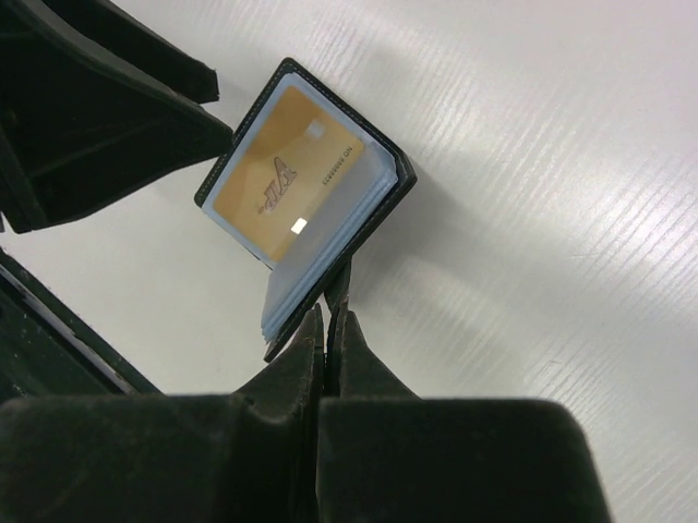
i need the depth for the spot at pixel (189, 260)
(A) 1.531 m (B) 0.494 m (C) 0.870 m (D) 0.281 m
D
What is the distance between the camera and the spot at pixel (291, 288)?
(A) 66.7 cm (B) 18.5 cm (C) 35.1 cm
B
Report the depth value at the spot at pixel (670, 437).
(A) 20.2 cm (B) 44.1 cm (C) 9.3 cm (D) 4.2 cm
A
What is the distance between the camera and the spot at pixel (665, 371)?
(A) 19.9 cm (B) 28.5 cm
A
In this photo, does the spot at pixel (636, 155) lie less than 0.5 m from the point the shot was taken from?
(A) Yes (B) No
A
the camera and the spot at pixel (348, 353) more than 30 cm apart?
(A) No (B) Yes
A
